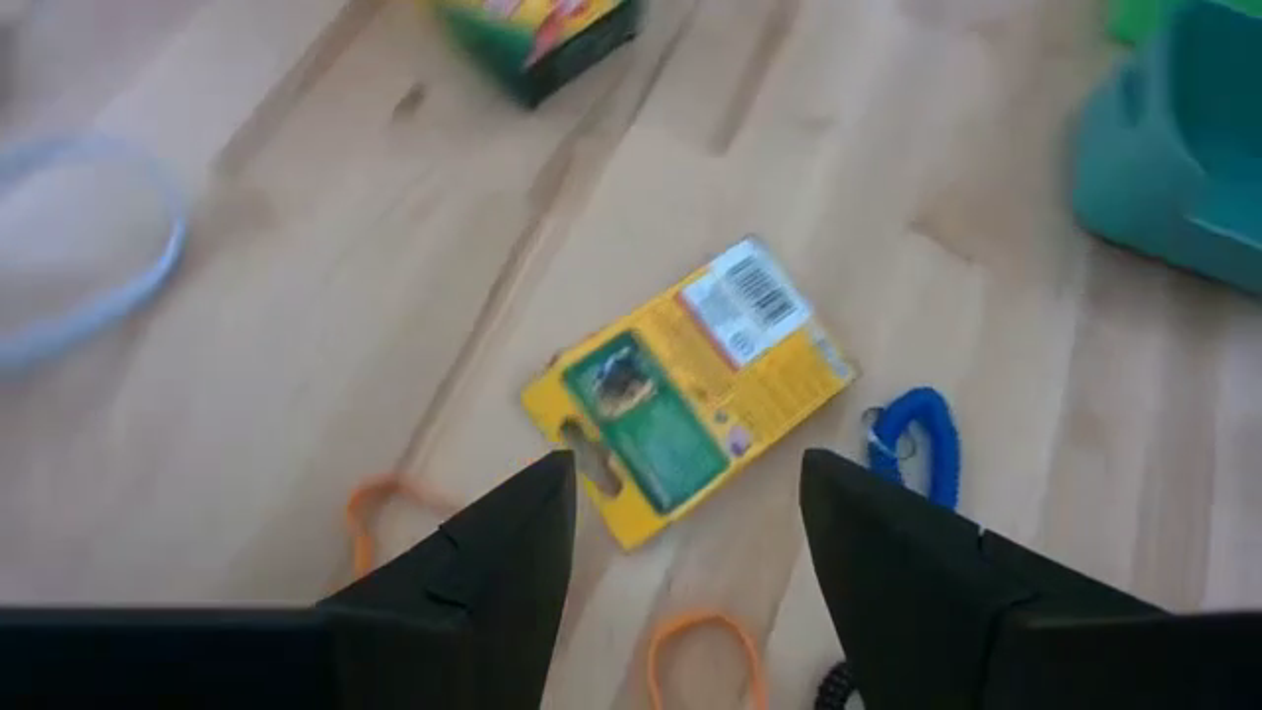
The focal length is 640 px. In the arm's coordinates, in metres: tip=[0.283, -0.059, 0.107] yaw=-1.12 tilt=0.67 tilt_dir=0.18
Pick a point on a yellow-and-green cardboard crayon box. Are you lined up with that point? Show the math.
Yellow-and-green cardboard crayon box: at (681, 387)
Where the gripper would land if it went straight down: (598, 514)
Error right in the picture ≈ 0.029 m
Error up in the picture ≈ 0.045 m
Picture right, in the arm's axes = (cos(yaw), sin(yaw)) = (cos(-1.12), sin(-1.12)) = (0.436, -0.900)
Picture up, in the arm's axes = (-sin(yaw), cos(yaw)) = (0.900, 0.436)
Move = error right × picture right + error up × picture up = 0.029 × (0.436, -0.900) + 0.045 × (0.900, 0.436) = (0.053, -0.006) m
Goal = tip + move = (0.283, -0.059) + (0.053, -0.006) = (0.336, -0.065) m
Distance to move = √(0.053² + (-0.006)²) = 0.053 m
Lined up (within 0.02 m)? 0.053 ≥ 0.02, so no
